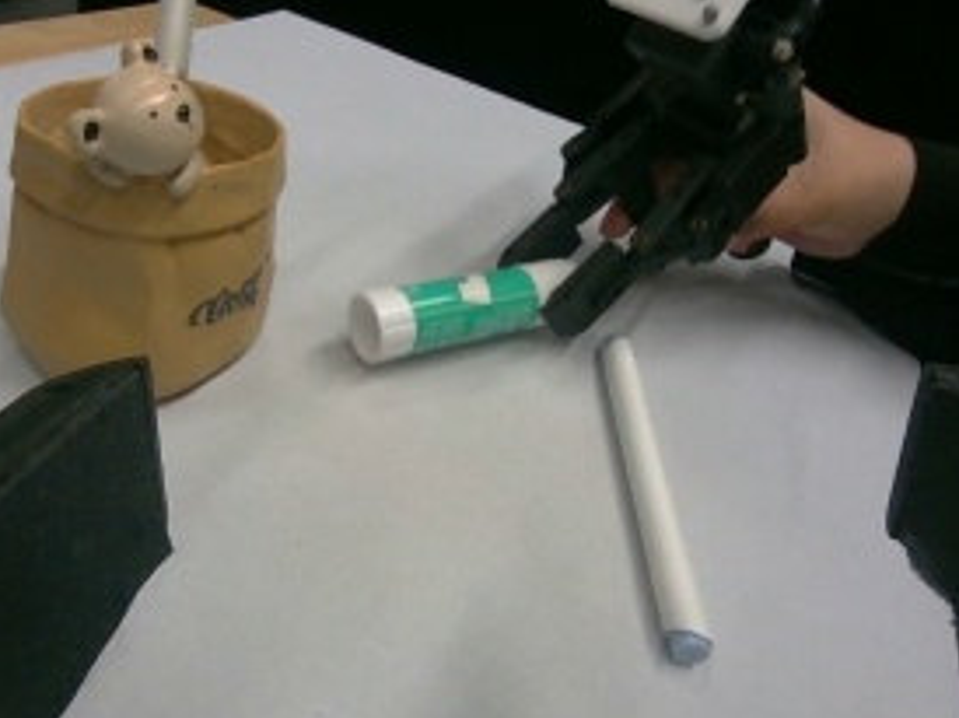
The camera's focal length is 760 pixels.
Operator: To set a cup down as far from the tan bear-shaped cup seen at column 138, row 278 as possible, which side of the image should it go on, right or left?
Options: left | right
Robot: right
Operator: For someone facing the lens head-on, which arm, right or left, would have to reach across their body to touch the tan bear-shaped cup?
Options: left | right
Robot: left
